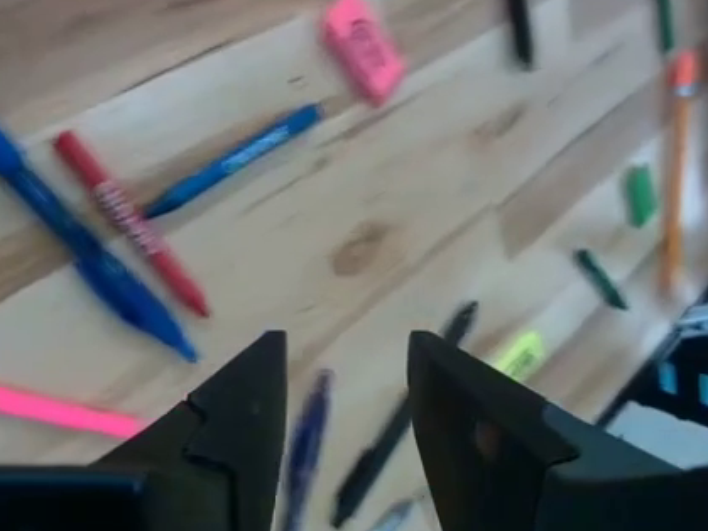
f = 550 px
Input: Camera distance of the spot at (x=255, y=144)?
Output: 221 mm.
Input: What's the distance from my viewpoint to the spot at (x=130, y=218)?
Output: 198 mm.
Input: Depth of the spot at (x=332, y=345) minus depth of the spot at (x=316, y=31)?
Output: 36 mm.
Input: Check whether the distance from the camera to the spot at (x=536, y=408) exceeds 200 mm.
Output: No.
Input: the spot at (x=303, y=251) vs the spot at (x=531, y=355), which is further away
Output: The spot at (x=531, y=355).
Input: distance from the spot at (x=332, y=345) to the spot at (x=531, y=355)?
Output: 171 mm.
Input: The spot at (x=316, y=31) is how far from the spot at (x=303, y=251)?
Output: 96 mm.
